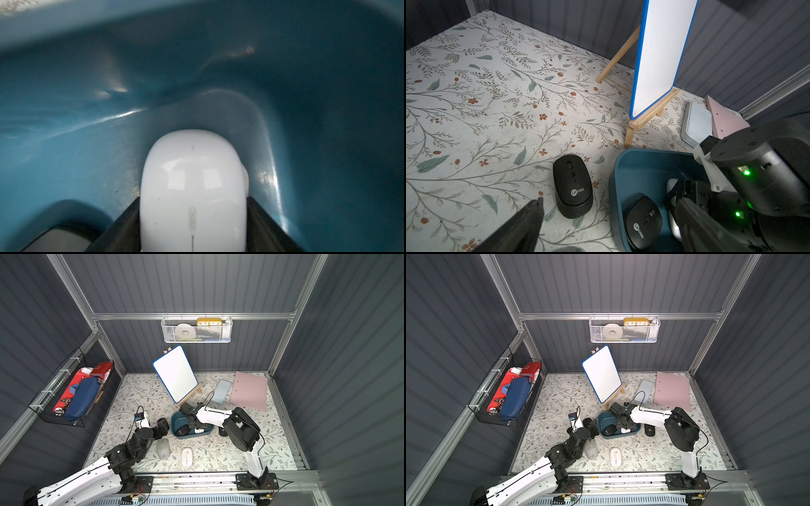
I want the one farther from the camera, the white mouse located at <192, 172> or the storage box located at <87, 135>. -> the storage box
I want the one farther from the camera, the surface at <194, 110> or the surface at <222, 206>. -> the surface at <194, 110>
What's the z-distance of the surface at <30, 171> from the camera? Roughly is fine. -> 9 cm
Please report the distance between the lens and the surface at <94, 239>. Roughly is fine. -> 9 cm
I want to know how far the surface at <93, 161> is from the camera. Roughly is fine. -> 9 cm
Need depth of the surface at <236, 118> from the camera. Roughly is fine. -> 10 cm
